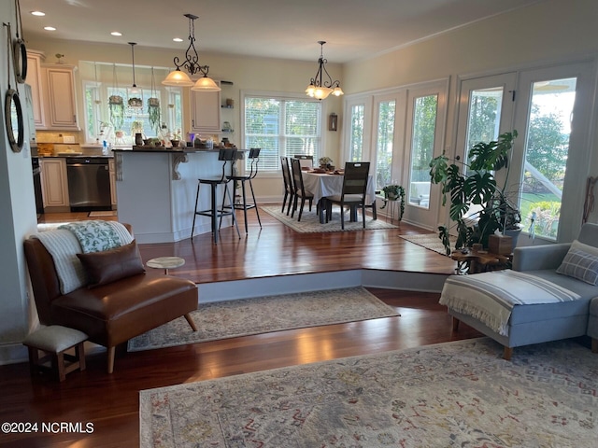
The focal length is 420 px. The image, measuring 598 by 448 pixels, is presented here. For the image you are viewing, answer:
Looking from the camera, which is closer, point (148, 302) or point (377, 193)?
point (148, 302)

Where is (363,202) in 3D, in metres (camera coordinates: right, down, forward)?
(0.95, -0.33, 6.25)

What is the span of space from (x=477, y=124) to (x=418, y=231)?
5.57 feet

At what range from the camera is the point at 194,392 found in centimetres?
244

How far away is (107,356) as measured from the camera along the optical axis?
8.64ft

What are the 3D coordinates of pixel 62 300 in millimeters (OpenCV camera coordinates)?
(-1503, 483, 2672)

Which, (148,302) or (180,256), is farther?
(180,256)

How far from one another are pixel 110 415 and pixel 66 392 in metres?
0.40

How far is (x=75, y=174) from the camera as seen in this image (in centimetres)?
701

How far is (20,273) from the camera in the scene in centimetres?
267

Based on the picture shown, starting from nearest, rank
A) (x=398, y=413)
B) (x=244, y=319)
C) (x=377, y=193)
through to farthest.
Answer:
(x=398, y=413), (x=244, y=319), (x=377, y=193)

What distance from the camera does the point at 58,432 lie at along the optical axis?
2.11m

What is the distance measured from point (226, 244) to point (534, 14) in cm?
425

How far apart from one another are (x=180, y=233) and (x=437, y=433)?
13.3 ft

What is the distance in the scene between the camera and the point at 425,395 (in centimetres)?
245

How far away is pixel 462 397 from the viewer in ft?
8.00

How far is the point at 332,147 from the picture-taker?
8.94 metres

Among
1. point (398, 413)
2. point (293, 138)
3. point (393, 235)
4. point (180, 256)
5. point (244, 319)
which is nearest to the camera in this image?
point (398, 413)

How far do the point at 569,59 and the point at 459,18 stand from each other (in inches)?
60.4

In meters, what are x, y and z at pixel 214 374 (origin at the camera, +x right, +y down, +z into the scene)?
(-0.53, 0.95, 2.65)

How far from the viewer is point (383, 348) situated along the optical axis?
120 inches

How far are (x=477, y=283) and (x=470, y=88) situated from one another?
3291 mm

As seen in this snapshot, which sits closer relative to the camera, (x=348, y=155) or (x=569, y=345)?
(x=569, y=345)
